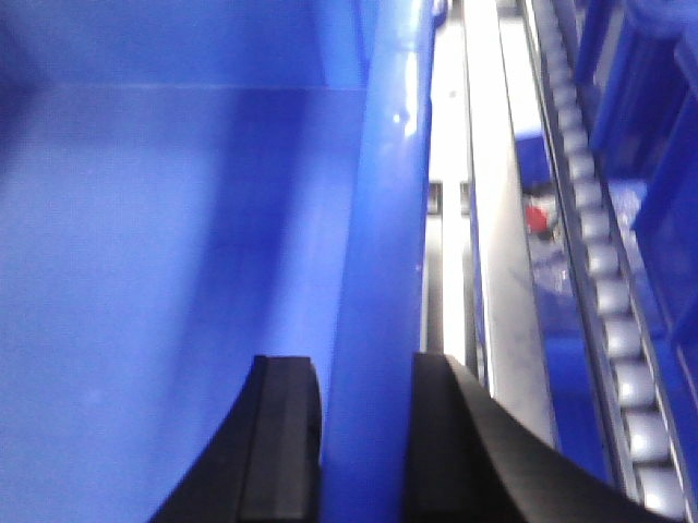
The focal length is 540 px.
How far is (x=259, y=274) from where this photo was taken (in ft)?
0.95

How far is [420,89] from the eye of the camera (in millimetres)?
163

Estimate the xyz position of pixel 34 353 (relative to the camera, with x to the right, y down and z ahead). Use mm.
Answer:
(-163, 57, 280)

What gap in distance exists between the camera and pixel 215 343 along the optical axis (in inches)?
10.76

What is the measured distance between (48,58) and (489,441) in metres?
0.36

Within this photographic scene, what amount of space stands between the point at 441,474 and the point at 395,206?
67mm

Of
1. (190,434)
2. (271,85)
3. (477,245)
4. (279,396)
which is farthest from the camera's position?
(477,245)

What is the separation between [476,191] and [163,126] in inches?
10.35

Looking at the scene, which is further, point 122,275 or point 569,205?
point 569,205

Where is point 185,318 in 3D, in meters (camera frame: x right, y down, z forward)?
(-0.085, 0.039, 0.280)

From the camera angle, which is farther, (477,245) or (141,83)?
(477,245)

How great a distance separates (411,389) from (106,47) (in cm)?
30.7

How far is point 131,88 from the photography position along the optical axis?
1.145 ft

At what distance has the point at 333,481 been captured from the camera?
0.08 metres

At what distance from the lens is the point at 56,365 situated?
0.28m

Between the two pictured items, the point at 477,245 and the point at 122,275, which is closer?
the point at 122,275

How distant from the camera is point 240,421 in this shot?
0.09m

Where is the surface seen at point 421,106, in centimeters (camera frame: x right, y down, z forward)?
(2.1, -4.0, 15.8)

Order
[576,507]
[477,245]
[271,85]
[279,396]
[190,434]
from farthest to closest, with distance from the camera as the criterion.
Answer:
[477,245], [271,85], [190,434], [279,396], [576,507]

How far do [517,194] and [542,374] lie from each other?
0.17 metres

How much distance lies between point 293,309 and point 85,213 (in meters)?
0.14

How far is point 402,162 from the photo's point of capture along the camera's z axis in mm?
142

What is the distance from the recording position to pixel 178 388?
10.42 inches
